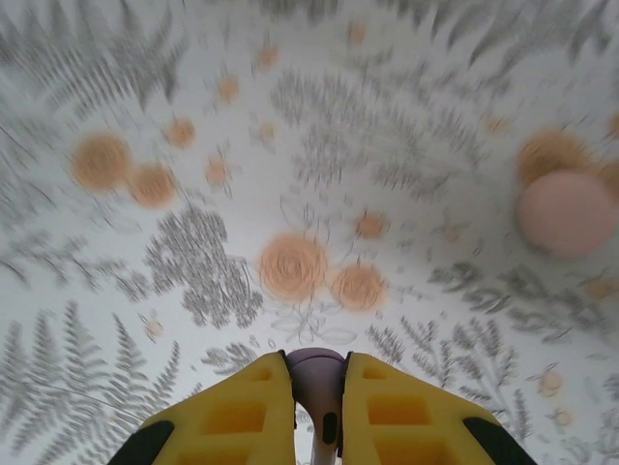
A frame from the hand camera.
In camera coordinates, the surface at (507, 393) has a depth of 21 cm.
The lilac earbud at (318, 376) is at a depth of 8 cm.
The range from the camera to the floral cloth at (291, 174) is 24 cm.
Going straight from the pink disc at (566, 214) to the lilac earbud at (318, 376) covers 19 cm.
